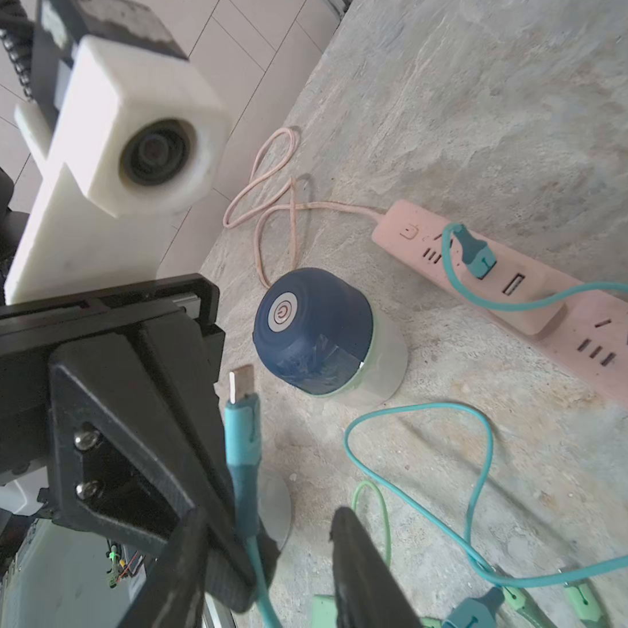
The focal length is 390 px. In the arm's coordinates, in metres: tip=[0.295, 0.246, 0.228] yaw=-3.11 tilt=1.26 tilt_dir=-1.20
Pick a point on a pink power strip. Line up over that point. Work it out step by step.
Pink power strip: pixel (627, 351)
Where the gripper would land: (543, 581)
Gap right in the image ~ 0.082 m
Gap up in the image ~ 0.091 m
Image right, in the arm's axes = (cos(yaw), sin(yaw)) = (cos(-3.11), sin(-3.11)) = (-1.000, -0.032)
Image up, in the arm's axes = (-sin(yaw), cos(yaw)) = (0.032, -1.000)
Move = gap right * image right + gap up * image up = 0.082 * (-1.000, -0.032) + 0.091 * (0.032, -1.000) = (-0.079, -0.094) m
Goal = tip + move = (0.295, 0.246) + (-0.079, -0.094) = (0.216, 0.152) m
Length of the move = sqrt((-0.079)**2 + (-0.094)**2) = 0.123 m
Lined up to begin with (within 0.02 m)? 0.123 >= 0.02, so no
